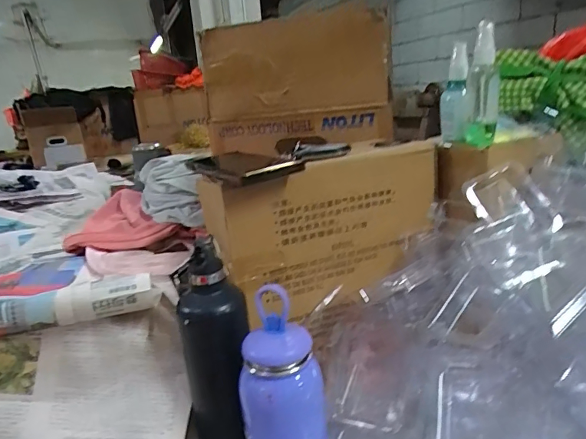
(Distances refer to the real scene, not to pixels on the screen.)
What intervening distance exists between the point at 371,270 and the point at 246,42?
412 millimetres

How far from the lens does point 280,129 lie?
790mm

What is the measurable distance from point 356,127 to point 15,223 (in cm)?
69.0

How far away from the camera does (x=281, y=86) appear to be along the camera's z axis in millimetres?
772

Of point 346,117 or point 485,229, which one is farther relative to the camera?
point 346,117

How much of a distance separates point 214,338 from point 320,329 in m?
0.154

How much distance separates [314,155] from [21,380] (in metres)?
0.407

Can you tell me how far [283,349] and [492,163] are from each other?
1.087ft

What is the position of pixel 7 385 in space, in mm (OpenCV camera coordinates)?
(-298, 173, 471)

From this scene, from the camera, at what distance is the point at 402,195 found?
1.857ft

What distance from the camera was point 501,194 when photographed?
20.99 inches

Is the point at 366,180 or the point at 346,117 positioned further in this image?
the point at 346,117

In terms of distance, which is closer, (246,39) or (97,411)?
(97,411)

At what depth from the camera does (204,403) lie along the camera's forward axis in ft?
1.598

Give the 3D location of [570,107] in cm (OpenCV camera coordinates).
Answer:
(35.3, -14.2, 57.4)

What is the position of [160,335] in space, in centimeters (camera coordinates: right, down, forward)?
(-15.2, 13.3, 51.7)

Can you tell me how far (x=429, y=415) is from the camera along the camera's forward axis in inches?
15.46

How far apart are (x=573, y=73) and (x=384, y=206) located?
0.300 metres

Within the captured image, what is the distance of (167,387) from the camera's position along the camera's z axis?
1.648 ft

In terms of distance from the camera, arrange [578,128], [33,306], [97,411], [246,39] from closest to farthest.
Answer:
[33,306]
[97,411]
[578,128]
[246,39]

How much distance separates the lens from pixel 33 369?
480mm

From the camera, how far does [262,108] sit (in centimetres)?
80.4

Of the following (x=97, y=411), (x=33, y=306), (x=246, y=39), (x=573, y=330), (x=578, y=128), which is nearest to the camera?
(x=573, y=330)
